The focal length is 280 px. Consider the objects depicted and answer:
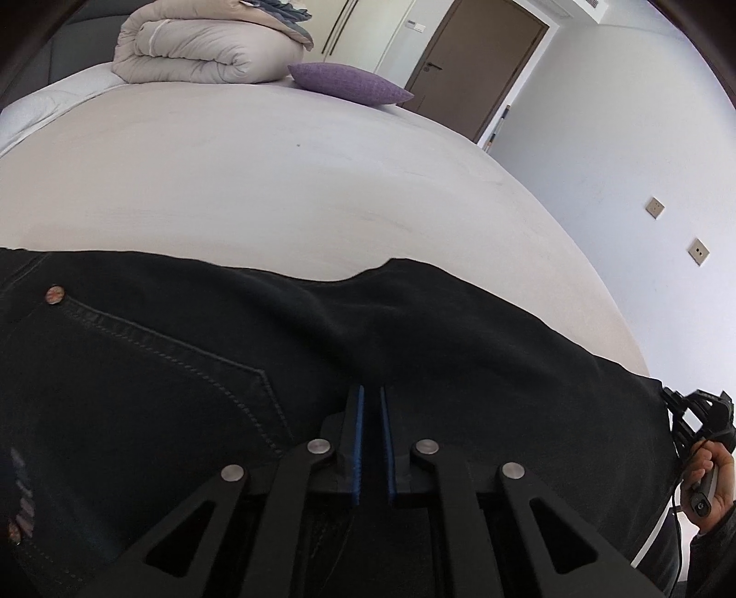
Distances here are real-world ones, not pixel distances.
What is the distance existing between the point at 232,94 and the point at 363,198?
1.744ft

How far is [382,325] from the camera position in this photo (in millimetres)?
142

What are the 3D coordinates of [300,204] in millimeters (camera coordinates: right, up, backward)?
(-58, 99, -224)

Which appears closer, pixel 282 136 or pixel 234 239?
pixel 234 239

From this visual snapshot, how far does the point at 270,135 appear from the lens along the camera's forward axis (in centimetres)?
31.1

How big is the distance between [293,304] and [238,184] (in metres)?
0.165

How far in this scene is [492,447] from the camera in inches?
4.97

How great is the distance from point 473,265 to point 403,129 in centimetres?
57.3

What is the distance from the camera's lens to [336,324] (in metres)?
0.133

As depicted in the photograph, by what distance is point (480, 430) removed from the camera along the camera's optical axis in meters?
0.130

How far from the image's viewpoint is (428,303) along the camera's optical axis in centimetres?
16.3

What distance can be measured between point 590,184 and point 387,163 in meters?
1.676

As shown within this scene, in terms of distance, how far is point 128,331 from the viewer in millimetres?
93

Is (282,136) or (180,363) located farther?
(282,136)

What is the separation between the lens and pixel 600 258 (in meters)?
1.094

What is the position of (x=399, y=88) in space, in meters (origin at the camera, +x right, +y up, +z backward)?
(0.106, 0.795, -0.726)

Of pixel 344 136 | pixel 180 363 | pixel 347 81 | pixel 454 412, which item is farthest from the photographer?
pixel 347 81

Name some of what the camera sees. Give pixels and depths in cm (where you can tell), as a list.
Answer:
- white bed (276, 184): 23.2 cm
- purple cushion (350, 83): 68.1 cm
- folded beige duvet (203, 51)
- brown door (483, 60)
